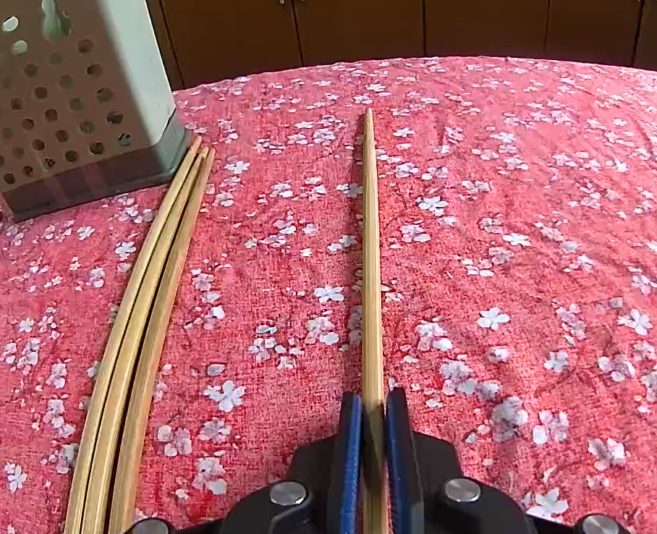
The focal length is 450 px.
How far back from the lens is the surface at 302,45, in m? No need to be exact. approx. 1.21 meters
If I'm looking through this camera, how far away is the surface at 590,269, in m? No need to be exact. approx. 0.15 meters
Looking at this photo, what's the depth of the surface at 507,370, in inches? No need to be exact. approx. 5 inches
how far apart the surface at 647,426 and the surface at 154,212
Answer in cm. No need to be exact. approx. 23 centimeters
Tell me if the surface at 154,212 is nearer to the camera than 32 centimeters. yes
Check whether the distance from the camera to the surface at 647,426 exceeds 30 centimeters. no
